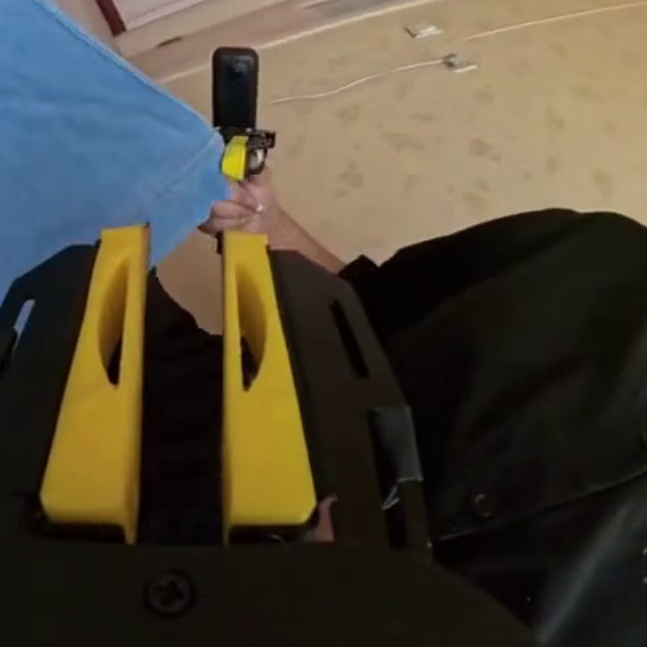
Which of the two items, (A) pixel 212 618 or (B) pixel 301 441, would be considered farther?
(B) pixel 301 441

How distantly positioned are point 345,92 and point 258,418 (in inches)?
58.58

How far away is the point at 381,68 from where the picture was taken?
54.70 inches

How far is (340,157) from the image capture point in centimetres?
120.3

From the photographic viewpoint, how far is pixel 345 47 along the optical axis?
152.5 centimetres

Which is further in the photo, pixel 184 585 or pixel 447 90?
pixel 447 90

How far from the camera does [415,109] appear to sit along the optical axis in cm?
124.9

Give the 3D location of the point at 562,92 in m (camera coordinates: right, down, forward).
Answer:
(0.762, -0.632, 1.179)

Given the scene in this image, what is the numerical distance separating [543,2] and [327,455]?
202.6 centimetres

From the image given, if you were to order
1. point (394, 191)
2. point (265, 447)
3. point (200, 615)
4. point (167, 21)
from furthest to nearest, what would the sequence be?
1. point (167, 21)
2. point (394, 191)
3. point (265, 447)
4. point (200, 615)

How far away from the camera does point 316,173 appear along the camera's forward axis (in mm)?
1184

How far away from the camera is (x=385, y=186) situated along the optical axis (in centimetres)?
112.0

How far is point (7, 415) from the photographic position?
65mm

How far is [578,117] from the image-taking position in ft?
3.671

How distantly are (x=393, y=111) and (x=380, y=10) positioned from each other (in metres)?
0.778

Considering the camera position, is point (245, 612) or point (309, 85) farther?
point (309, 85)

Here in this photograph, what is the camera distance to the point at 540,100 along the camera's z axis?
1179mm

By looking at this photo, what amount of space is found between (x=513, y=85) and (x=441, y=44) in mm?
343

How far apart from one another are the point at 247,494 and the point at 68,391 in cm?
3.6

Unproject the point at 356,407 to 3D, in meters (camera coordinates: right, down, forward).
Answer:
(0.006, 0.016, 0.085)

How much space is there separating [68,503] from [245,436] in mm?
31

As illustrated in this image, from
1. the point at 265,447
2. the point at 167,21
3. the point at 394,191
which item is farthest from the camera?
the point at 167,21

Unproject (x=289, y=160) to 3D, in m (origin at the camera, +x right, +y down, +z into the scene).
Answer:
(-0.086, -0.459, 1.233)
